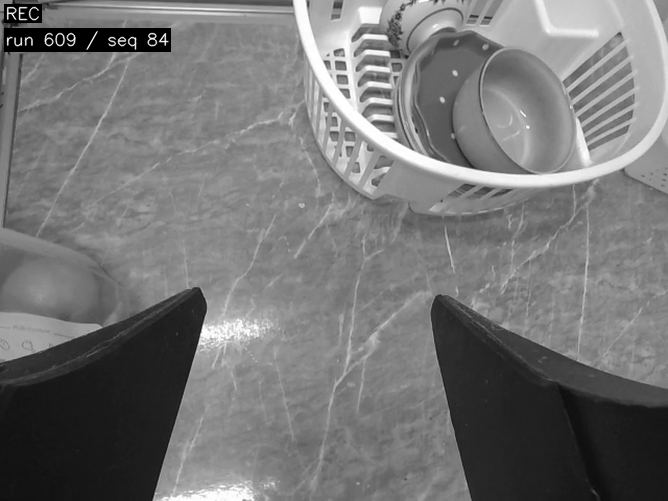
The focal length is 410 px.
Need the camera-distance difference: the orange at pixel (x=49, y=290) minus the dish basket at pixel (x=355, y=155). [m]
-0.080 m.
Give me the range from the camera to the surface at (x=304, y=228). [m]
0.490 m.
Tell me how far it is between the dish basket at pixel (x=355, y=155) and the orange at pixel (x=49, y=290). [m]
0.313 m.
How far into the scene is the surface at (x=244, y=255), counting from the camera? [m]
0.470 m.
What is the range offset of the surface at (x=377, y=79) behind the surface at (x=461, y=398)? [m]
0.421 m.
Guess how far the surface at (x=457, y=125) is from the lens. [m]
0.445 m.
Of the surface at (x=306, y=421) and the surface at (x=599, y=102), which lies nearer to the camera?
The surface at (x=306, y=421).
